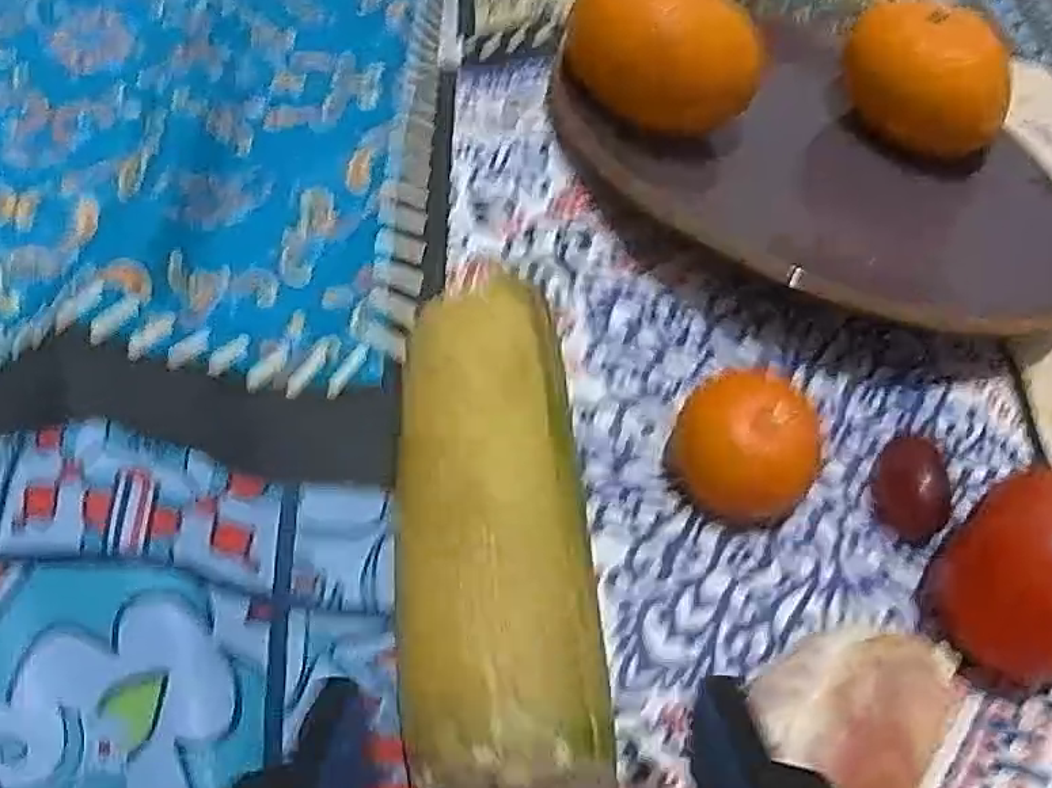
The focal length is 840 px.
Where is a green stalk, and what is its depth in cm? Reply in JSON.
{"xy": [493, 536], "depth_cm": 14.0}
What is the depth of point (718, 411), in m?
0.175
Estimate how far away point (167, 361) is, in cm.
17.8
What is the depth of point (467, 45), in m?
0.282
